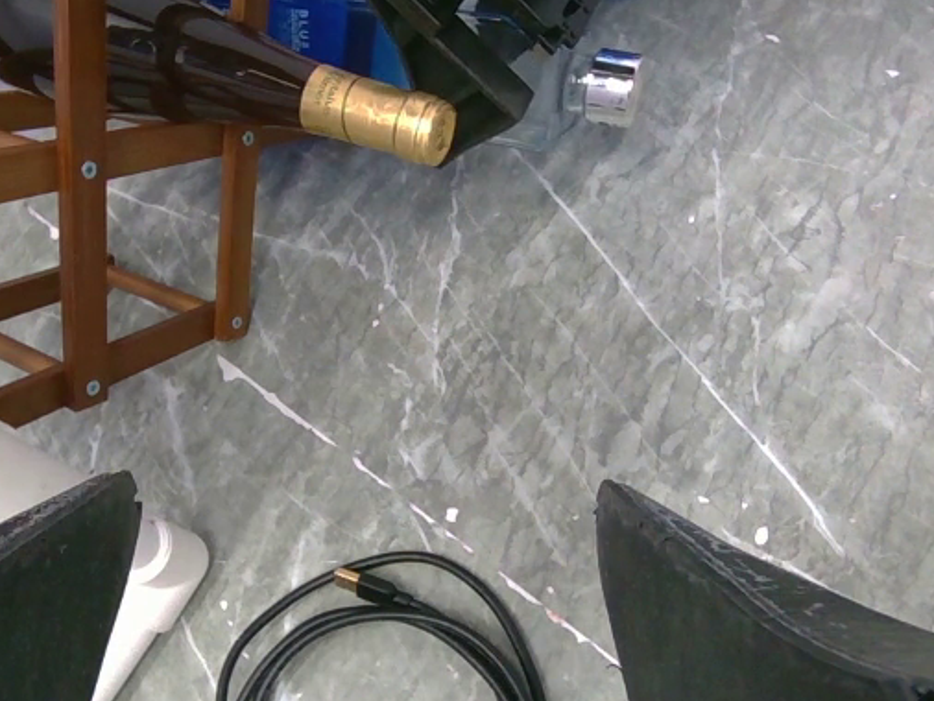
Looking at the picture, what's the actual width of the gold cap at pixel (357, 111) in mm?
27 mm
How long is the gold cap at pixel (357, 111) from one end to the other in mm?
69 mm
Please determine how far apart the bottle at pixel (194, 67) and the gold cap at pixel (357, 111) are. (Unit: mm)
83 mm
